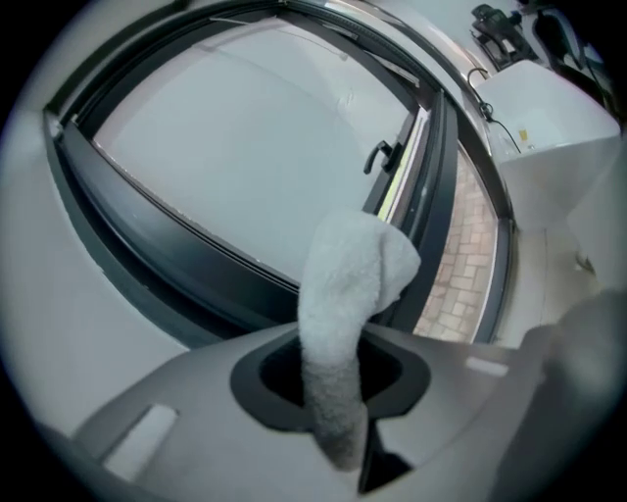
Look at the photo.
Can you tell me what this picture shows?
A wide, fisheye view from a gripper shows a fuzzy white cloth held up in front of a dark-framed window.
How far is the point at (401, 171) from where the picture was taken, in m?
0.229
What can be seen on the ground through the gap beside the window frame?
Brick-like paving
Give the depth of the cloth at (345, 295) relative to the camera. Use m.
0.085
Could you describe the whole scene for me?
A round fisheye view looks toward a large window with a dark frame and a black handle, with paving visible through a gap at its side. In the foreground, a fuzzy white cloth sticks up from a grey gripper. At the upper right there is a white box-like surface with a thin black cable and some dark equipment behind it.
